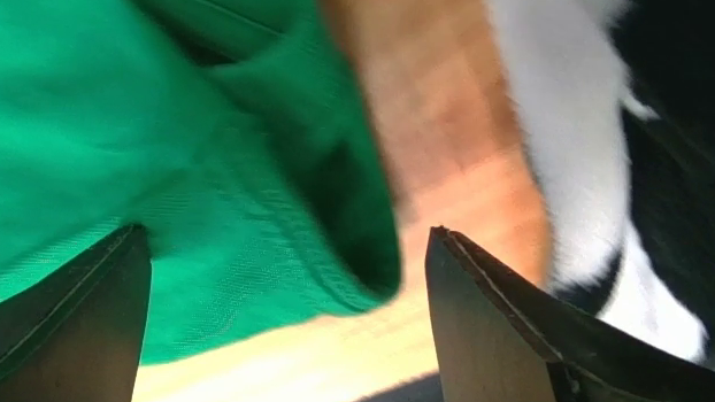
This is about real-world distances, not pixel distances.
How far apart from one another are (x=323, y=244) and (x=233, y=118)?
1.50 inches

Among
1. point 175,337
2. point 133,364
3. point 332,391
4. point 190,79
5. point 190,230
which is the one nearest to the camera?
point 133,364

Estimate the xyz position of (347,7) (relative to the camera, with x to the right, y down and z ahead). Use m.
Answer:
(-0.002, -0.039, 0.147)

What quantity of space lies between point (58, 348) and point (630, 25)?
75 mm

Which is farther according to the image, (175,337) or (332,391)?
(332,391)

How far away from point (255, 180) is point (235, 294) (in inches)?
1.44

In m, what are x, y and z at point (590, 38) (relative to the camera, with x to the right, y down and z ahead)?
(0.035, -0.025, 0.114)

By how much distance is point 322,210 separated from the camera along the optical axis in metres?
0.177

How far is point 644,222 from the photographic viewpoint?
165 mm

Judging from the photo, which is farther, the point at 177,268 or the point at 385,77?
the point at 177,268

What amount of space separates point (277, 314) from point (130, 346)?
67 mm

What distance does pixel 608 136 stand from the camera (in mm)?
127

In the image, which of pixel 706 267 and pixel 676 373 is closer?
pixel 676 373

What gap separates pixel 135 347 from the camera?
0.434 feet

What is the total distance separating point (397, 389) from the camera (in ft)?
0.726

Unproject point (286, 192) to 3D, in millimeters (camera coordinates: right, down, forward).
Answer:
(-16, -2, 169)

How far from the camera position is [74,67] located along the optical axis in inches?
6.04

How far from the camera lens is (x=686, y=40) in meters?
0.073

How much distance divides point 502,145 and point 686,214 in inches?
1.55

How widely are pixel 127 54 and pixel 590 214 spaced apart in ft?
0.317

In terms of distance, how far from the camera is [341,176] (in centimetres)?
17.1

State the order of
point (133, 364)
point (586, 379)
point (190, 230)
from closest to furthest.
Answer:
point (586, 379), point (133, 364), point (190, 230)

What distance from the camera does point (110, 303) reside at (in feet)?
0.376
